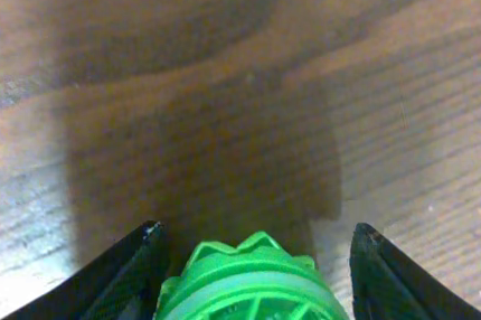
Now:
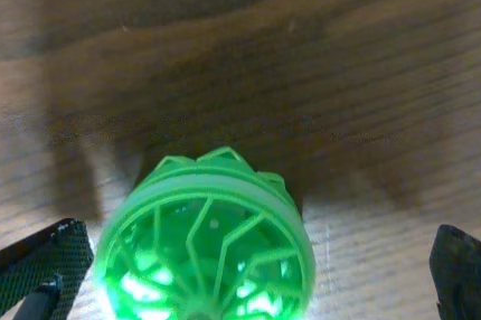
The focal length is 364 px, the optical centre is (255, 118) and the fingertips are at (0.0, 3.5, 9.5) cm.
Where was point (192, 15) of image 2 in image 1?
[148, 69]
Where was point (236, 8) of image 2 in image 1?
[192, 62]
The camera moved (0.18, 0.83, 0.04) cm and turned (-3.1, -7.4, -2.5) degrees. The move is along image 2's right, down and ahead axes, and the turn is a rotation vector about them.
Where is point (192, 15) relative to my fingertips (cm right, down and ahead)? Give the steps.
In image 1: (148, 69)
Lens distortion: small
Corrected for the turn = (148, 69) rotated by (3.1, 7.4, 2.5) degrees = (199, 47)
Parallax in y = 47 - 15 = 32 px
Pixels from centre = 47 - 118 = -71 px
Depth = (focal length * move down - pixels from centre * move ahead) / parallax = (364 * 0.83 - (-71) * 0.04) / 32 = (302.12 - (-2.84)) / 32 = 304.96 / 32 = 9.5 cm
Right of the camera = (x - centre x) * depth / focal length = (192 - 255) * 9.5 / 364 = -1.6 cm
Down from the camera = (y - centre y) * depth / focal length = (15 - 118) * 9.5 / 364 = -2.7 cm
From the fingertips = (right, down, depth) - fingertips = (-1.6, -2.7, 9.5) - (0.0, 3.5, 9.5) = (-1.6, -6.2, 0.0) cm
Between the fingers? no
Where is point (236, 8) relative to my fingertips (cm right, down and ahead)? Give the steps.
In image 1: (192, 62)
Lens distortion: small
Corrected for the turn = (192, 62) rotated by (3.1, 7.4, 2.5) degrees = (242, 41)
Parallax in y = 41 - 8 = 33 px
Pixels from centre = 41 - 118 = -77 px
Depth = (focal length * move down - pixels from centre * move ahead) / parallax = (364 * 0.83 - (-77) * 0.04) / 33 = (302.12 - (-3.08)) / 33 = 305.2 / 33 = 9.2 cm
Right of the camera = (x - centre x) * depth / focal length = (236 - 255) * 9.2 / 364 = -0.5 cm
Down from the camera = (y - centre y) * depth / focal length = (8 - 118) * 9.2 / 364 = -2.8 cm
From the fingertips = (right, down, depth) - fingertips = (-0.5, -2.8, 9.2) - (0.0, 3.5, 9.5) = (-0.5, -6.3, -0.3) cm
Between the fingers? no
